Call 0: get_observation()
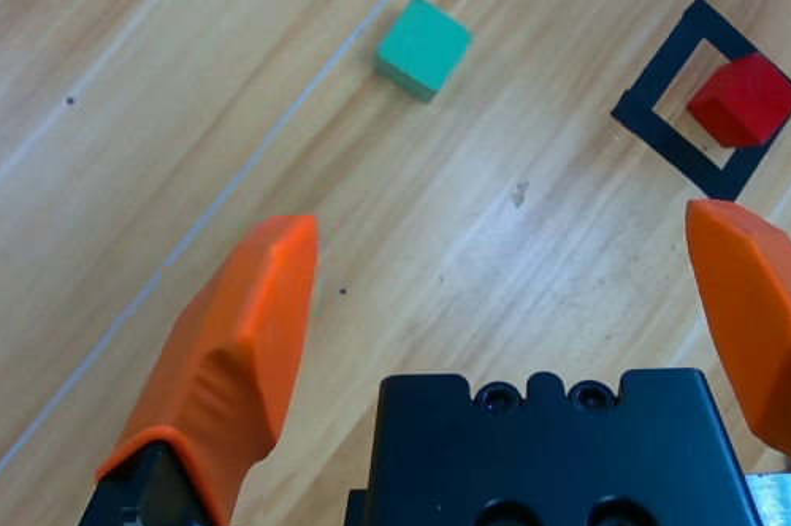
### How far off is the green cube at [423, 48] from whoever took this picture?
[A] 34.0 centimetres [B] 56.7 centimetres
A

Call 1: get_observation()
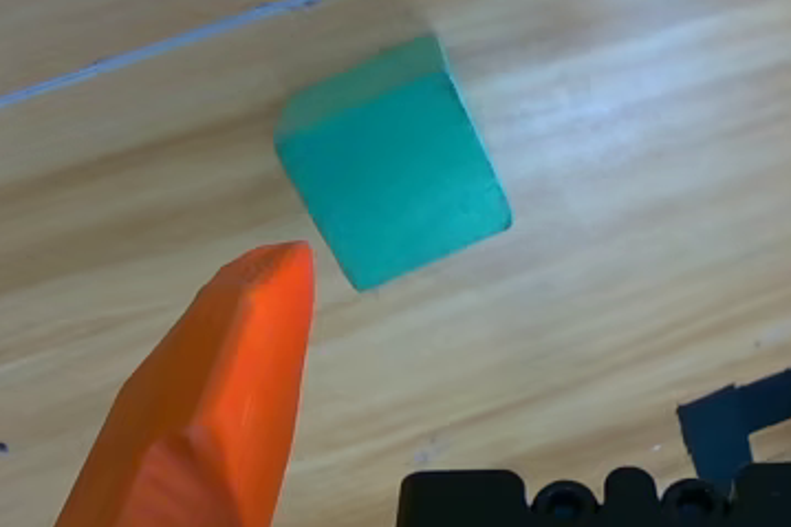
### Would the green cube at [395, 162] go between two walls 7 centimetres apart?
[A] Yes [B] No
A

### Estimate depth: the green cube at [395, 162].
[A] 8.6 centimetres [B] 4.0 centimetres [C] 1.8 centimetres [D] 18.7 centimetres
D

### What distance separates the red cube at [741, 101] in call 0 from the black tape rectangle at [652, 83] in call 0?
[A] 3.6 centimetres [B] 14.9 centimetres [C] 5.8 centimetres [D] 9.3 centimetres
C

